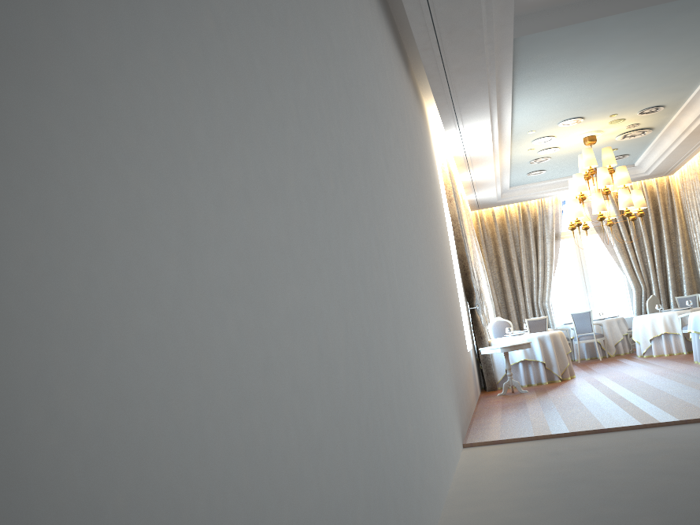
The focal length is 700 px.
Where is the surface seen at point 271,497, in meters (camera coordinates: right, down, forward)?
(-0.19, 0.58, 1.72)

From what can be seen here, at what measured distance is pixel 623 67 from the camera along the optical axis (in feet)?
31.5

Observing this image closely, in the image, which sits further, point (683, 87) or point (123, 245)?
point (683, 87)

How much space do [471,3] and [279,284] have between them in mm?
5157

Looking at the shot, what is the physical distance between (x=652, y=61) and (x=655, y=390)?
173 inches

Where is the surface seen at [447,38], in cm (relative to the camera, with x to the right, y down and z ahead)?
(100, -228, 712)

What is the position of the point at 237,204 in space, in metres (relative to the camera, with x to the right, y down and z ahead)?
(-0.30, -0.15, 1.83)

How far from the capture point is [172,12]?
5.29 ft

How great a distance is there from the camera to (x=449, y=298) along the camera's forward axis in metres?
8.56

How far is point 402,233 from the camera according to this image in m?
5.16

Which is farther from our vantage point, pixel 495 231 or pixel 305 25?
pixel 495 231

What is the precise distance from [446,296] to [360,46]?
410 cm

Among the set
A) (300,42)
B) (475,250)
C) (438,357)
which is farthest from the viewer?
(475,250)

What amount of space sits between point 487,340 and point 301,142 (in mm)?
10036

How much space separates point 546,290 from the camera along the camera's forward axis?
1759 cm

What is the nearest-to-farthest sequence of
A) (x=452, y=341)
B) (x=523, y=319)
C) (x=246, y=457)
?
(x=246, y=457) → (x=452, y=341) → (x=523, y=319)

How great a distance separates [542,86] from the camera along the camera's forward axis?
9.91m

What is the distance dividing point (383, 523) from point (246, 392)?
1482 mm

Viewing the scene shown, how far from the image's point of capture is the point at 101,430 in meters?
1.07

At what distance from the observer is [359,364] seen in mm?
2954

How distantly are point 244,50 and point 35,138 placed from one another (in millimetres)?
1184

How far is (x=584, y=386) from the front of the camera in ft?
34.6

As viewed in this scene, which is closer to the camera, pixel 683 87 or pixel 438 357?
pixel 438 357
